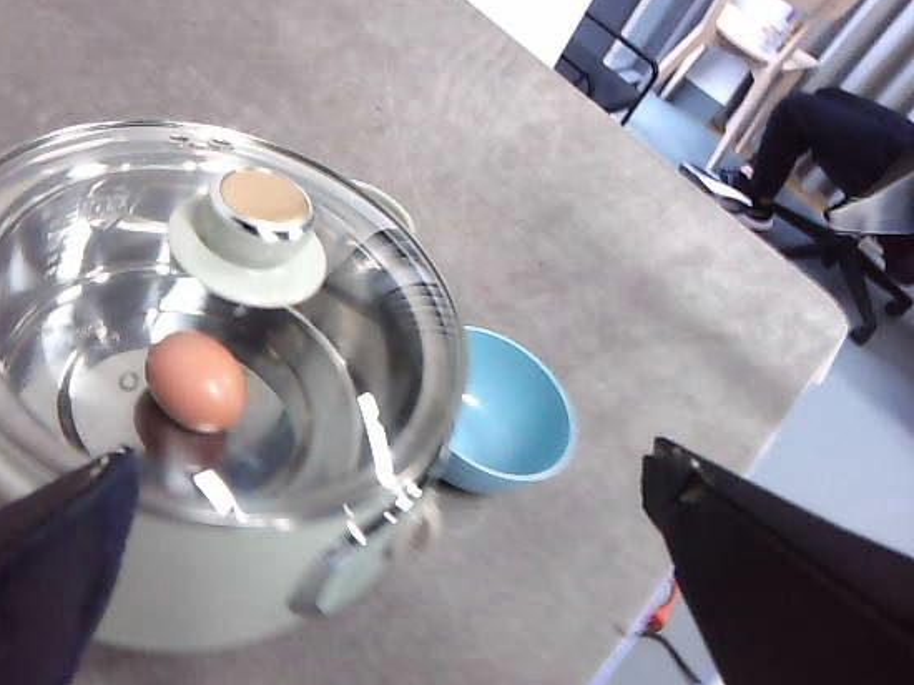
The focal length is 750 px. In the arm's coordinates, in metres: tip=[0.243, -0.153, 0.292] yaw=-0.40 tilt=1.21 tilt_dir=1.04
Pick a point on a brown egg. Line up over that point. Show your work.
Brown egg: at (196, 381)
Spot straight below the gripper: below the image
Gap right in the image ≈ -0.037 m
Gap up in the image ≈ 0.172 m
Image right, in the arm's axes = (cos(yaw), sin(yaw)) = (cos(-0.40), sin(-0.40)) = (0.921, -0.389)
Image up, in the arm's axes = (-sin(yaw), cos(yaw)) = (0.389, 0.921)
Move = gap right · image right + gap up · image up = -0.037 · (0.921, -0.389) + 0.172 · (0.389, 0.921) = (0.033, 0.173) m
Goal = tip + move = (0.243, -0.153) + (0.033, 0.173) = (0.276, 0.020) m
Distance to move = √(0.033² + 0.173²) = 0.176 m
Lined up already (within 0.02 m)? 0.176 ≥ 0.02, so no
